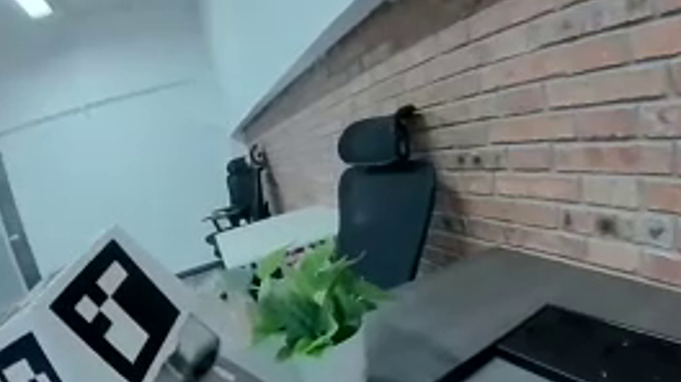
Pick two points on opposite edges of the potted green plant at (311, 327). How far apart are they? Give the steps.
Real size ≈ 13.9 cm
Opposite edges: (280, 359), (362, 277)
Size in pixels = √((362 − 280)² + (359 − 277)²) = 116 px
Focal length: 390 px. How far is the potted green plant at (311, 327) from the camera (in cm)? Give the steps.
Depth = focal length × real size ÷ size in pixels = 390 × 13.9 ÷ 116 = 46.7 cm
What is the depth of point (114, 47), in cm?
307.4
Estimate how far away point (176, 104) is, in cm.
341.2
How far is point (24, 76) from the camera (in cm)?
278.4
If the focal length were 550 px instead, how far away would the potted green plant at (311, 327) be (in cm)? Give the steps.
Depth = focal length × real size ÷ size in pixels = 550 × 13.9 ÷ 116 = 65.9 cm
